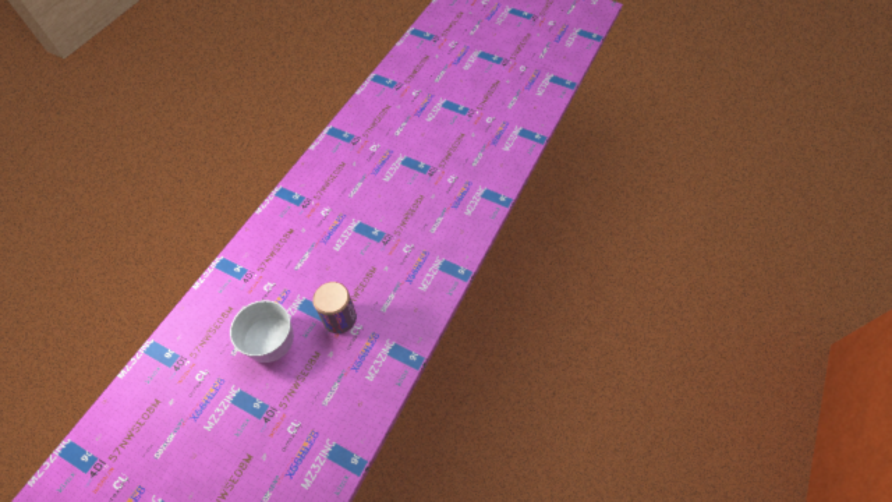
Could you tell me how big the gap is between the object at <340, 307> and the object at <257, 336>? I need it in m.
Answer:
0.06 m.
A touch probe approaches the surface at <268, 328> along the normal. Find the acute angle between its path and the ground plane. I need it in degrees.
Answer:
90 degrees.
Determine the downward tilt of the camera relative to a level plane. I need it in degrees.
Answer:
59 degrees.
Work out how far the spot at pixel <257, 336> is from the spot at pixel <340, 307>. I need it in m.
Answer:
0.22 m.
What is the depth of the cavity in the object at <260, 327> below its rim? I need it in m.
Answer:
0.06 m.
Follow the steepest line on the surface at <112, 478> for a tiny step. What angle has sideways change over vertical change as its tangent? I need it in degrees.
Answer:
90 degrees.
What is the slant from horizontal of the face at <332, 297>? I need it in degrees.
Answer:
0 degrees.
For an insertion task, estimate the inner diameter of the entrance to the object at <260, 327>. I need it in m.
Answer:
0.12 m.
